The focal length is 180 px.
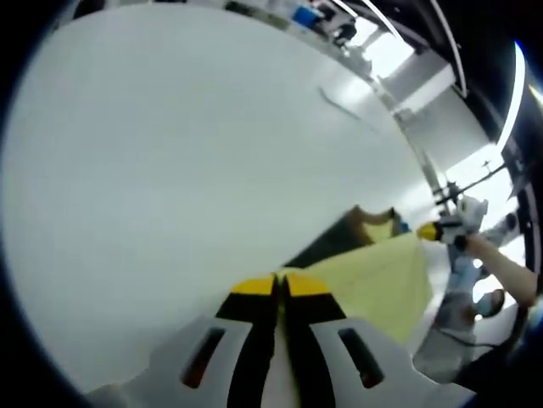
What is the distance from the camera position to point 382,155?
375 mm

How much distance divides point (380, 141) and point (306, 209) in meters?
0.388

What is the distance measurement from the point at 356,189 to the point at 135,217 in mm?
256

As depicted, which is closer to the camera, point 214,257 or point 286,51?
point 214,257

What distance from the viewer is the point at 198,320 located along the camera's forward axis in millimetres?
89

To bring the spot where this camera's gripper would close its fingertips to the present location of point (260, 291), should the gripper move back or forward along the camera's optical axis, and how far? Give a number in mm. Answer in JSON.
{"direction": "back", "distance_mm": 34}

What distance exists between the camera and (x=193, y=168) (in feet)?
0.429

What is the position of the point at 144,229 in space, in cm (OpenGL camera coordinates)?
(-8.8, -2.0, -9.4)

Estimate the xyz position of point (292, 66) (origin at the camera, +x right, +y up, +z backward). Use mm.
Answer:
(33, 306, -335)

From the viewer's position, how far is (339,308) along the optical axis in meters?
0.073

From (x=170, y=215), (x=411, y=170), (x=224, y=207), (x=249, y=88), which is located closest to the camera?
(x=170, y=215)

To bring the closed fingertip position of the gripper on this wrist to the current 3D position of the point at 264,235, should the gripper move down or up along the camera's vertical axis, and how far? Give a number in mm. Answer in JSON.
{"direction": "up", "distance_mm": 22}

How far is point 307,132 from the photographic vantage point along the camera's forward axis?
23.3cm

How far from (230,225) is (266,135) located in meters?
0.109

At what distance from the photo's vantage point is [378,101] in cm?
80.1

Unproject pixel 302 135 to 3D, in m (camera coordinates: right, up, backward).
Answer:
(0.032, 0.082, -0.223)

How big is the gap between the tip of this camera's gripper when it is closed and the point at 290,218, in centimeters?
5.0

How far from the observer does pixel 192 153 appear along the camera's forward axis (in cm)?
13.5

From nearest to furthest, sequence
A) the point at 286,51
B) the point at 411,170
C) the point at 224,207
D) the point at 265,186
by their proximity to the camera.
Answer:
the point at 224,207 < the point at 265,186 < the point at 286,51 < the point at 411,170

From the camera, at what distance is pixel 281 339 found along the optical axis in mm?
106

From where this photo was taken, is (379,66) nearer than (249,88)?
No

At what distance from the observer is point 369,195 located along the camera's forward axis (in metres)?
0.254

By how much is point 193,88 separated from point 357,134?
0.315 meters

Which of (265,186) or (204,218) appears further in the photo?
(265,186)

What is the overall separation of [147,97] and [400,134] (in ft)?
3.208

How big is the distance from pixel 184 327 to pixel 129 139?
148 mm

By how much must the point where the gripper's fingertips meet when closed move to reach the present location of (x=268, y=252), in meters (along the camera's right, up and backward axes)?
(-0.005, 0.010, -0.012)
